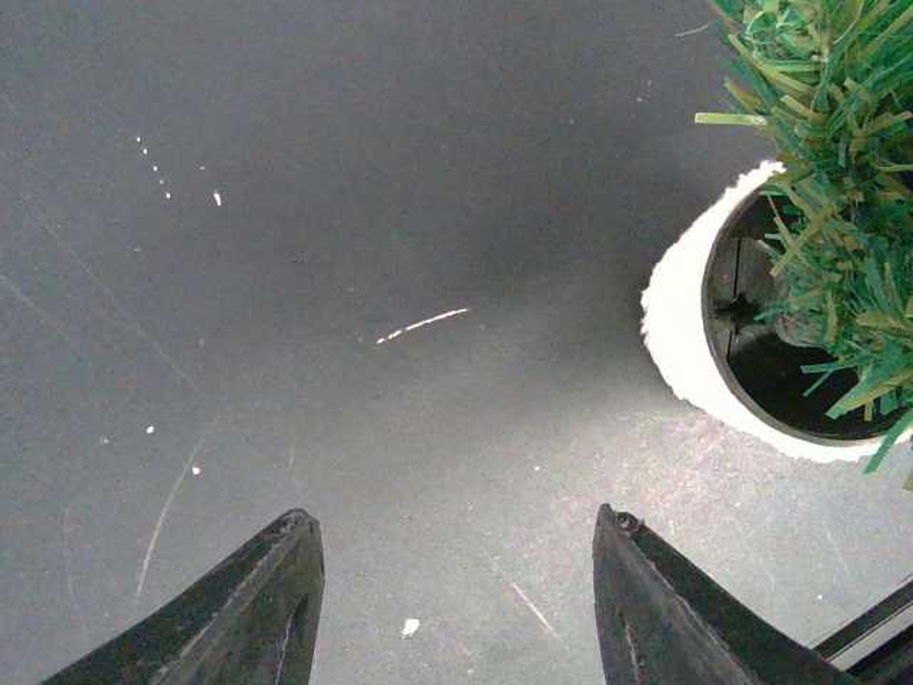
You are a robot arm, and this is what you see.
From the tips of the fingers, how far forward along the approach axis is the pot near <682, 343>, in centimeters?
Roughly 11.2 cm
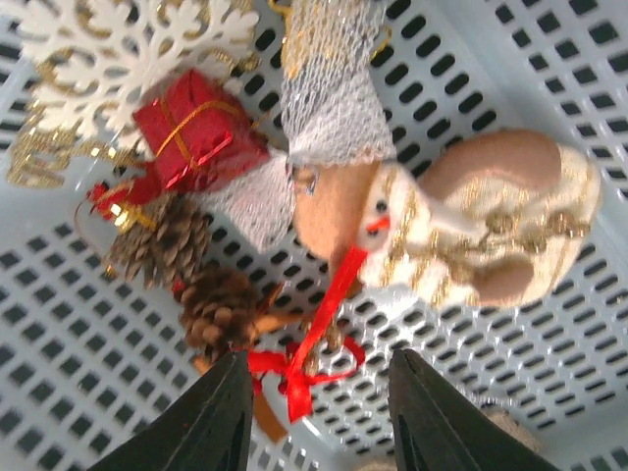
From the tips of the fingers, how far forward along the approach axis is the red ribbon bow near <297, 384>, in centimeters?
Roughly 6.0 cm
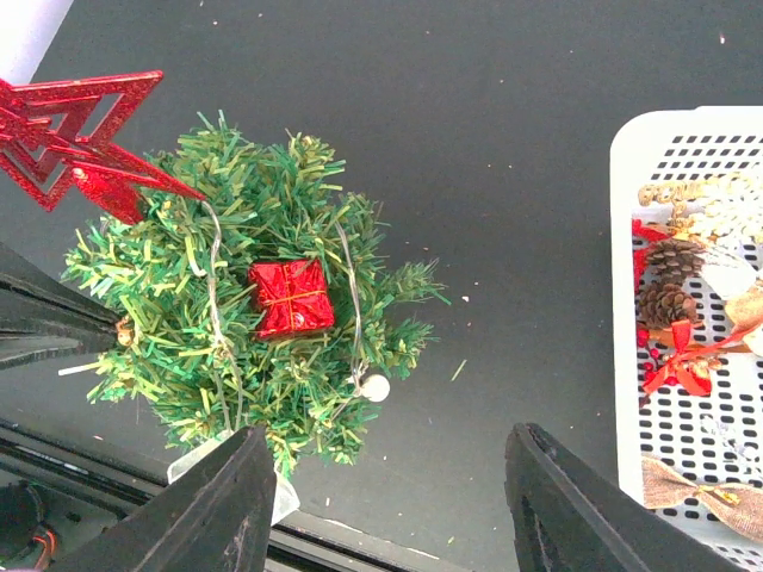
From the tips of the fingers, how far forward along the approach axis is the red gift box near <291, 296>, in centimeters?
Roughly 10.8 cm
